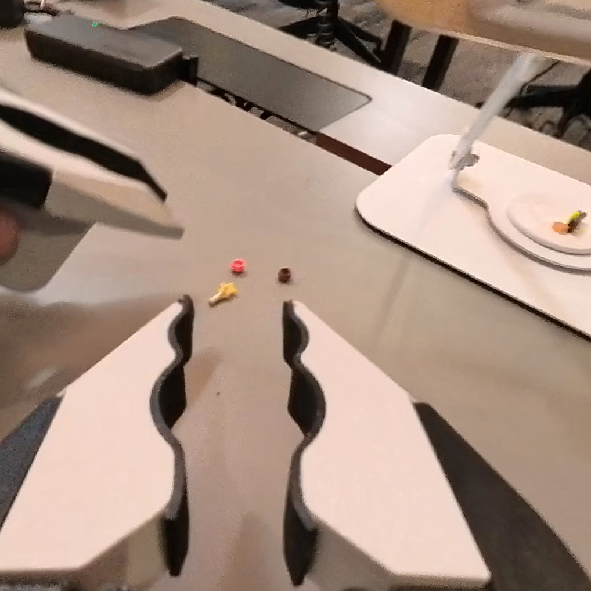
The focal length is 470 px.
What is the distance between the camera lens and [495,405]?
0.750 ft

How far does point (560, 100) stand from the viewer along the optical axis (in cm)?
198.9

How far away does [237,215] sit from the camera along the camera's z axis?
0.30 m

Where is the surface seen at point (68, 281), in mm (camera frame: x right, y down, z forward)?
(-121, -6, 236)

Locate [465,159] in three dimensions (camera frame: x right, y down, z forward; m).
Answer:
(0.110, -0.087, 0.344)

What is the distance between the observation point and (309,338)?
0.372 ft

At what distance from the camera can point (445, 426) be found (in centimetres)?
8.9

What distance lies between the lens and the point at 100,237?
10.41 inches

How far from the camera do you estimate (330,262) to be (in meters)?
0.28

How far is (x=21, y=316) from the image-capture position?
0.21 meters

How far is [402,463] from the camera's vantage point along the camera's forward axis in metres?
0.08
